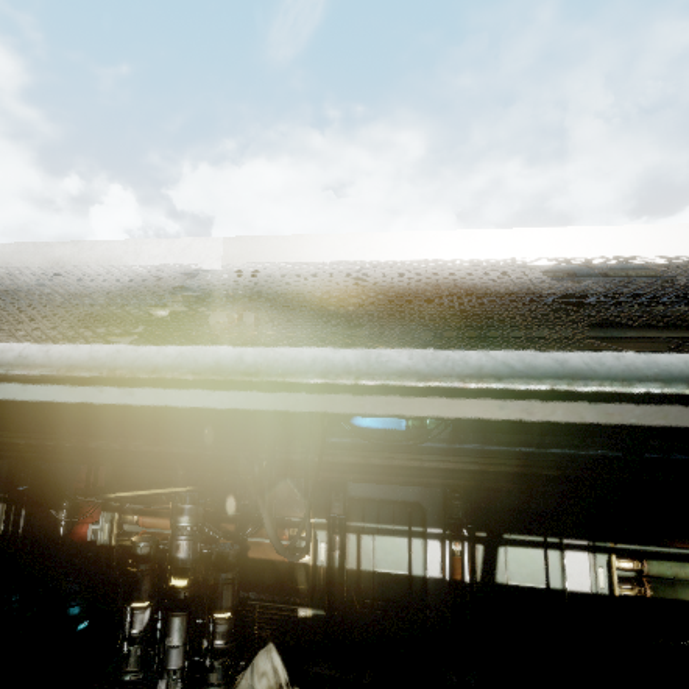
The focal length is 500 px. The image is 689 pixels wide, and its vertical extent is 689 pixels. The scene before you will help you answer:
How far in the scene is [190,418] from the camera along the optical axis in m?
6.34

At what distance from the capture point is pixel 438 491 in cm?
754

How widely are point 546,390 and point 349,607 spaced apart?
7.80m

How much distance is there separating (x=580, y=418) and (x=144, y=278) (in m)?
2.22

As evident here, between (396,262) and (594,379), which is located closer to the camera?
(594,379)

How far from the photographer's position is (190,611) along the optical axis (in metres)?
6.17

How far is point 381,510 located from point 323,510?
847 millimetres

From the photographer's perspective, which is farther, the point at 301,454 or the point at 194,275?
the point at 301,454

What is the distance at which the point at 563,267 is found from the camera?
2388mm

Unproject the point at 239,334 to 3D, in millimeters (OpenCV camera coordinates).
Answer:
(-386, -40, 1793)

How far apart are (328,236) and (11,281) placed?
1765mm

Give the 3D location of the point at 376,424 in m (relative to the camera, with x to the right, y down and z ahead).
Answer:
(0.40, 1.05, 6.83)

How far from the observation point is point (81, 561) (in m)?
9.67

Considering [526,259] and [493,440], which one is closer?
[526,259]

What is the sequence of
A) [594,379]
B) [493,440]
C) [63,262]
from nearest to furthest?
[594,379], [63,262], [493,440]

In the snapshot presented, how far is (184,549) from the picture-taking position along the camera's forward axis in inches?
245

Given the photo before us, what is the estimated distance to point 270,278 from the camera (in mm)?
2289

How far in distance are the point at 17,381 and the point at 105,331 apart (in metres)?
1.34

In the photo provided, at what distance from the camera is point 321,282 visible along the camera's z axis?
2.21 metres

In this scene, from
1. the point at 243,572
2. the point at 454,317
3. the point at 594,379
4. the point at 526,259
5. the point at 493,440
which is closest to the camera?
the point at 594,379

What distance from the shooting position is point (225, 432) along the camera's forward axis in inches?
253

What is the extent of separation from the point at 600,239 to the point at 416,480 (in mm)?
4660

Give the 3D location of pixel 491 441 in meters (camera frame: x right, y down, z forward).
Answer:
(2.33, 1.53, 8.44)
